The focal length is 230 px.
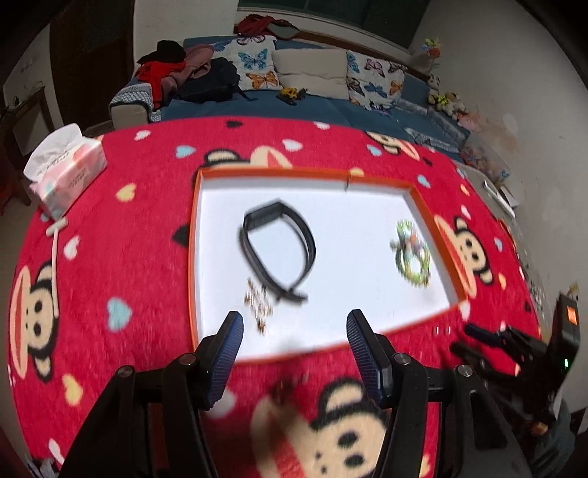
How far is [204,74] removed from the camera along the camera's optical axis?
91.4cm

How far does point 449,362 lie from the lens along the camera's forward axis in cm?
20.3

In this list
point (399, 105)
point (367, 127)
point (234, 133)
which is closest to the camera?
point (234, 133)

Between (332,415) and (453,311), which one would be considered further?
(453,311)

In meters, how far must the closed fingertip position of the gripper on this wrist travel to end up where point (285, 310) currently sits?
0.067

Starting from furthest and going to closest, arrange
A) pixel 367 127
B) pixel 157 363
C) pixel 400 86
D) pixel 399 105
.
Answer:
pixel 399 105 → pixel 400 86 → pixel 367 127 → pixel 157 363

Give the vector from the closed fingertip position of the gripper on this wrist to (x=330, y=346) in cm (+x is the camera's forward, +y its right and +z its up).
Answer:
(4.9, 3.0, -4.2)

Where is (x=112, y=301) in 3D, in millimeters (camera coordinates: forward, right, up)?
(160, -174, -44)

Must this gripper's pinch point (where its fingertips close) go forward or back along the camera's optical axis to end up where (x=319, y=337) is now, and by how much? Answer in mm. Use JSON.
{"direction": "forward", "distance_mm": 60}

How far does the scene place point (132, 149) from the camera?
261 mm

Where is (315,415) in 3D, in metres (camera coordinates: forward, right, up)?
(0.155, 0.018, -0.134)

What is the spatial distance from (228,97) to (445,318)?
4.422 ft

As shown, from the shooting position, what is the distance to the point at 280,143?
1.051 ft

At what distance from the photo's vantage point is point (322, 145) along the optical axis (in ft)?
1.121

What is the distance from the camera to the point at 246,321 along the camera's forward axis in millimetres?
182

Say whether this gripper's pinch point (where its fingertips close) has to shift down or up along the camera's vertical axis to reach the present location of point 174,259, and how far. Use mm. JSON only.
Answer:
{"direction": "up", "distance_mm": 31}

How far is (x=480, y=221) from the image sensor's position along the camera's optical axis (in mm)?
363

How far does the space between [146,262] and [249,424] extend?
175mm

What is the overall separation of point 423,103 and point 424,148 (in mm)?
1942

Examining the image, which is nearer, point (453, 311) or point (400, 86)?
point (453, 311)

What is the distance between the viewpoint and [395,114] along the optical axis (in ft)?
4.851

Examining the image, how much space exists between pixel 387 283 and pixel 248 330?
0.510 ft

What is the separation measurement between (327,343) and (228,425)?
0.369 ft

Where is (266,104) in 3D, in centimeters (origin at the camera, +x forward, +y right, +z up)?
(105.7, -15.7, 84.8)

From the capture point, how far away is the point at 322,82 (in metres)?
1.276

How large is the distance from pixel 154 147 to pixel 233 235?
0.726 feet

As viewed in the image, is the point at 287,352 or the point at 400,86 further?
the point at 400,86
